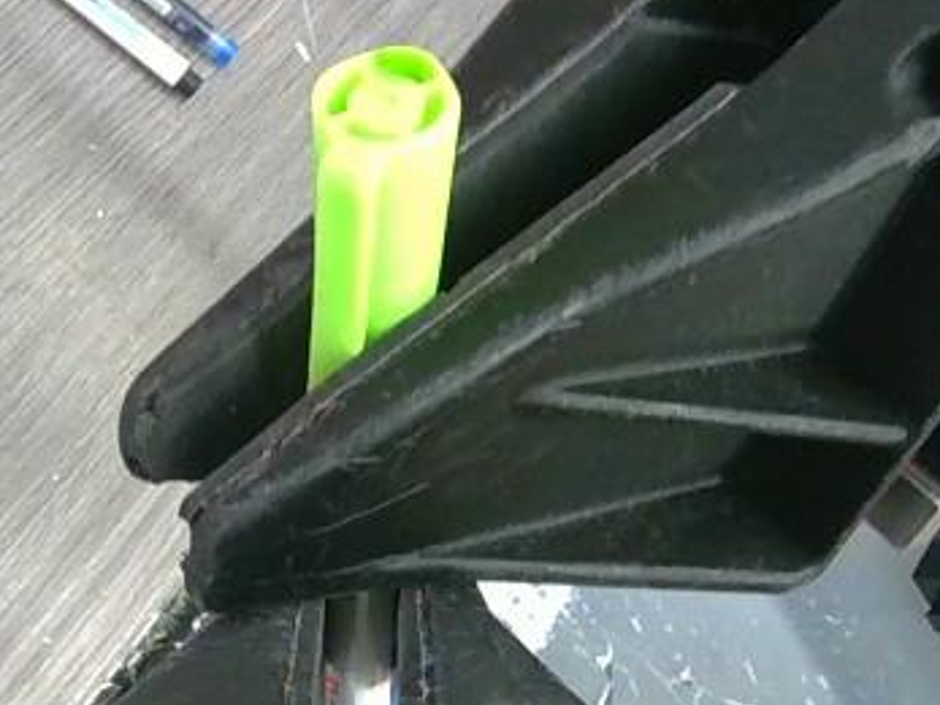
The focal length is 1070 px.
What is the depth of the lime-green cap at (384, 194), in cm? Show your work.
Physical size: about 2.5 cm
Opposite edges: (383, 335), (386, 50)
Size in the image = sqrt((386 - 383)^2 + (335 - 50)^2) = 285 px
Distance = focal length * physical size / size in the image = 1070 * 2.5 / 285 = 9.4 cm
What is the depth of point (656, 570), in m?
0.122
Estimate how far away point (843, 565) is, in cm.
54.2
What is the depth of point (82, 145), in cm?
36.9
